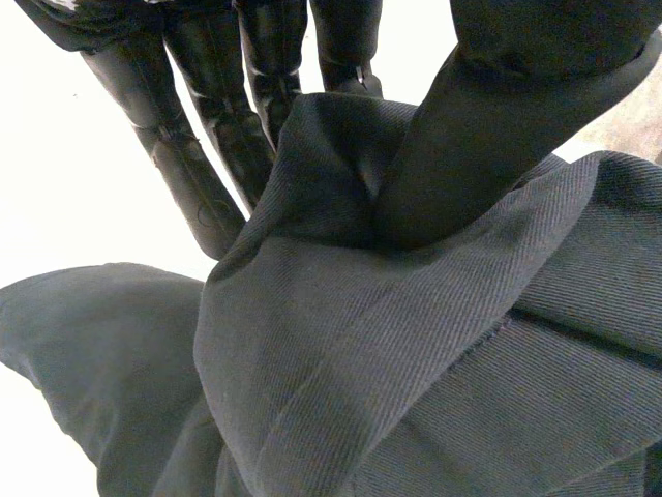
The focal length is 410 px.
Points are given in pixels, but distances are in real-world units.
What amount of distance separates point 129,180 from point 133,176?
0.016m

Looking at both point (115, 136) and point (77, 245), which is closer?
point (77, 245)

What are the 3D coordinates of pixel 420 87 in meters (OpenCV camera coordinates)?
(0.176, -0.328, 0.807)

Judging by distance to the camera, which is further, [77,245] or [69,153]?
[69,153]

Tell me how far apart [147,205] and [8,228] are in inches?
5.59

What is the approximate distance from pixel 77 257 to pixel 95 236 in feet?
0.127

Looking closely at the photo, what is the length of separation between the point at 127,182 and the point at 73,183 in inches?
2.72

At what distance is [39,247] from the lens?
410mm

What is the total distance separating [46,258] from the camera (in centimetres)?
39.6

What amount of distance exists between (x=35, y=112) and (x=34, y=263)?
10.61 inches

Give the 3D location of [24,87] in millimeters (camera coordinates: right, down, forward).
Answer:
(-396, -212, 518)

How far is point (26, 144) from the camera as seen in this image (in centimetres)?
54.9

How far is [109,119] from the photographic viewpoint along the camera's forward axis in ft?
1.904

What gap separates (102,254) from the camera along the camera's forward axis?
0.418 m

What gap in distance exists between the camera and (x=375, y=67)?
0.737m

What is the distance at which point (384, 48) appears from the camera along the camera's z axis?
0.727 meters

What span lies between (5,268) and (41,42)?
31.0 cm

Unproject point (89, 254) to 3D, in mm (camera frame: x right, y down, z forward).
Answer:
(-248, 2, 413)

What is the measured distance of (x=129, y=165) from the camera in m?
0.601

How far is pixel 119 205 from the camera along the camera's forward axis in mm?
495
